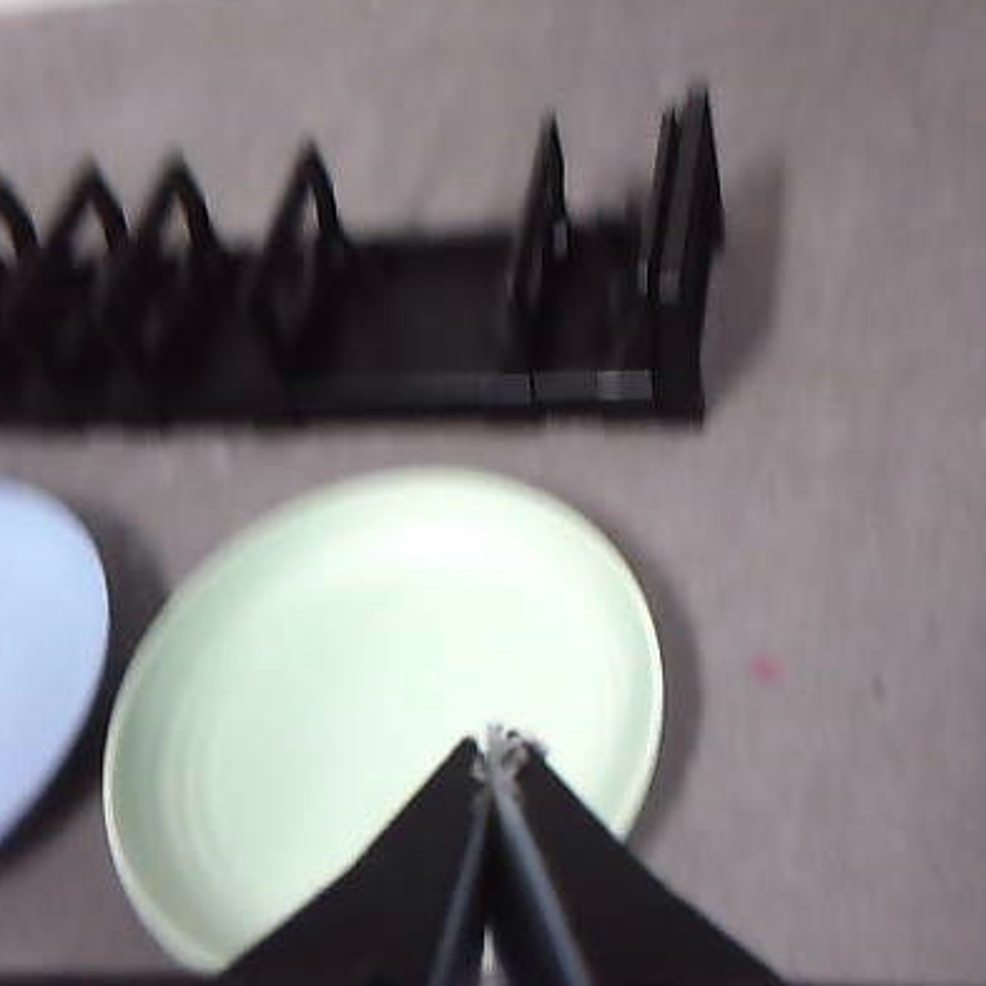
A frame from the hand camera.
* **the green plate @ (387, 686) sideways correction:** Left: 4.4 centimeters.
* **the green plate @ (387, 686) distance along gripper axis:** 27.0 centimeters.
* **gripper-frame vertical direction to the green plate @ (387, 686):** Down.
